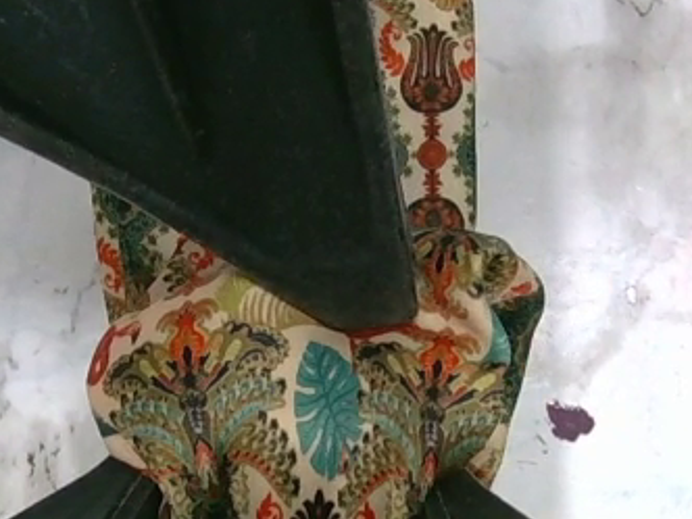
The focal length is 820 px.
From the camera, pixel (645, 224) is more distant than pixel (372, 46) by seventy-seven millimetres.
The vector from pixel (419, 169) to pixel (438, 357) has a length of thirty millimetres.
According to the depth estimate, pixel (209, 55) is ninety-five millimetres from the camera.
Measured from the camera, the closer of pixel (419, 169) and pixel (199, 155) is pixel (199, 155).
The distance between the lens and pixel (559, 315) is one hundred sixty-five millimetres.
